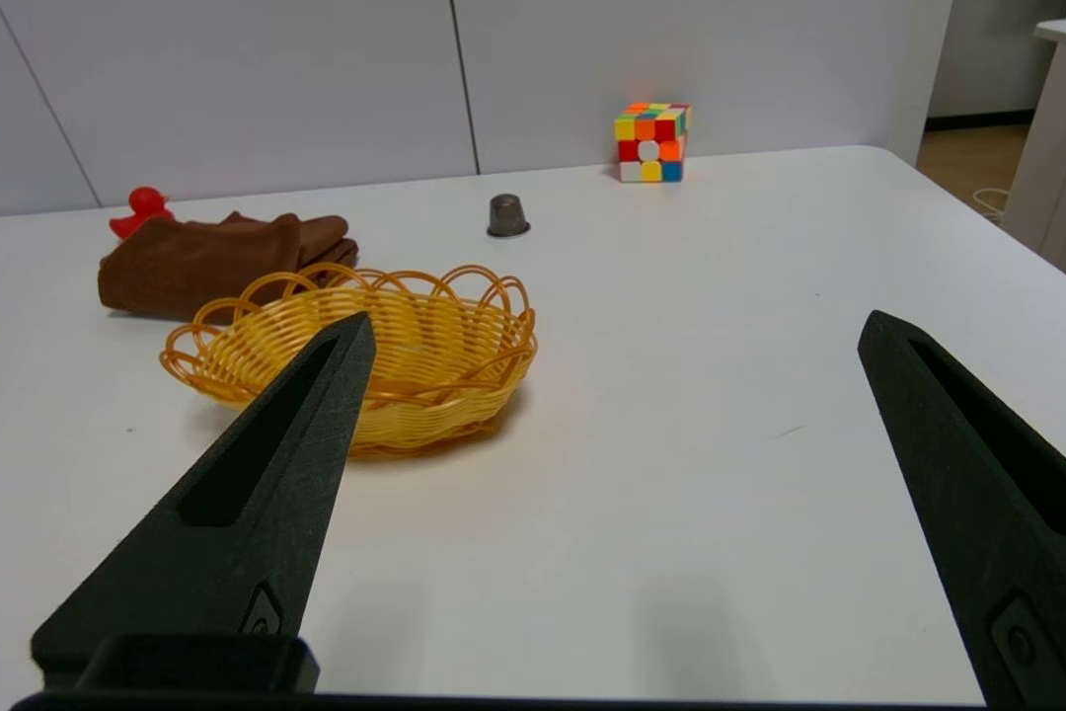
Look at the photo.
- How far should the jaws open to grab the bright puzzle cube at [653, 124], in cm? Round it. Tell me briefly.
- 6 cm or so.
